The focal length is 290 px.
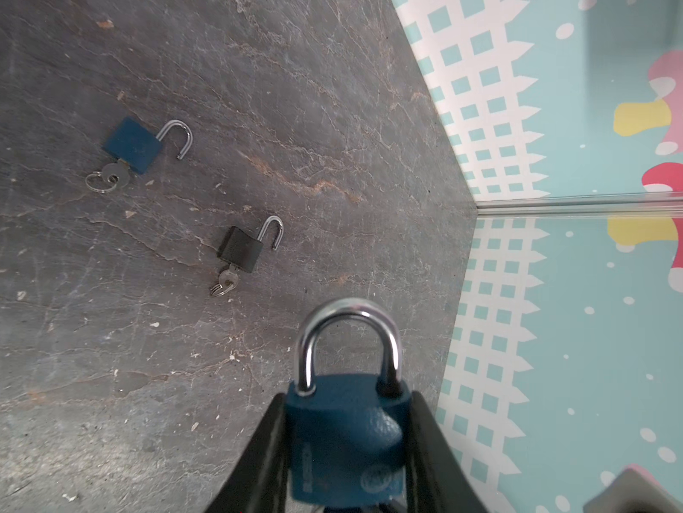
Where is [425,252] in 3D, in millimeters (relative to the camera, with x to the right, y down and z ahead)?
(160, -8, 540)

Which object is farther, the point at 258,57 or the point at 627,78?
the point at 627,78

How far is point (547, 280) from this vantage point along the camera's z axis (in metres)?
0.651

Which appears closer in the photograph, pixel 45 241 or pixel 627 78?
pixel 45 241

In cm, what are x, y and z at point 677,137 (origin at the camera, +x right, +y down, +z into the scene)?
(57.6, -19.0, 47.9)

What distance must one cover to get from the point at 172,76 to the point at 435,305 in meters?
0.540

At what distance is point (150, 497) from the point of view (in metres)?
0.219

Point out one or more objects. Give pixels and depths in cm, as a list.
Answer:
- blue padlock (346,439): 8.1 cm

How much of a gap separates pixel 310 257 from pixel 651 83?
57.7 centimetres

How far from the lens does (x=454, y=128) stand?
619 mm

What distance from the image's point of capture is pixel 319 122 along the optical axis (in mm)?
321

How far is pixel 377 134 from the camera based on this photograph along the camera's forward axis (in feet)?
1.323

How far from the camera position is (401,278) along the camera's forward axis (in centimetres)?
47.7

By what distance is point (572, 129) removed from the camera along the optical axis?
0.531 meters

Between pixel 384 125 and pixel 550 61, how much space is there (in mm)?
296

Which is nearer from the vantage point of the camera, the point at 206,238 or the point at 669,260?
the point at 206,238

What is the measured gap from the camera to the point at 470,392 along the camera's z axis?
64.7 centimetres

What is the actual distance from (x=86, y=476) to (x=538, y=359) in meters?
0.712
